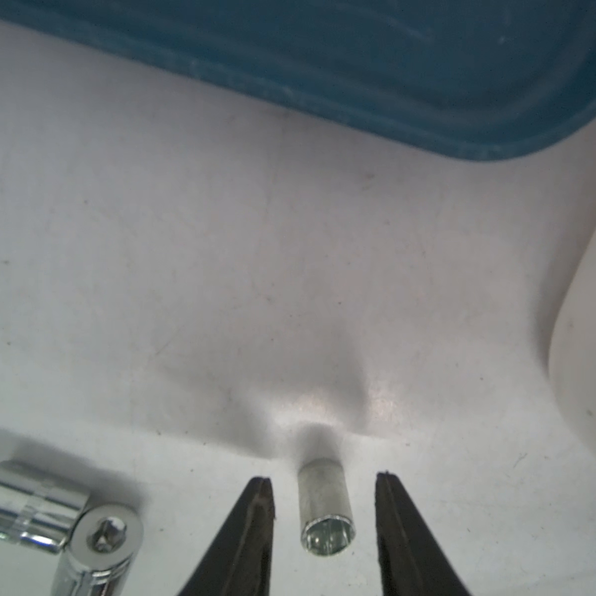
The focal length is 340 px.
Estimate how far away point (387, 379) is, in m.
0.10
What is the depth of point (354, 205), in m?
0.08
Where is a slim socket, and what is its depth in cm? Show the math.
Position in the image: (322, 508)
Opposite edges: (299, 508), (350, 505)
Apparent size = sqrt((350 - 299)**2 + (508 - 505)**2) = 51 px
Real size ~ 1.5 cm
Depth = focal length * real size / apparent size = 340 * 1.5 / 51 = 10.0 cm
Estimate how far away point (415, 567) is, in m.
0.06
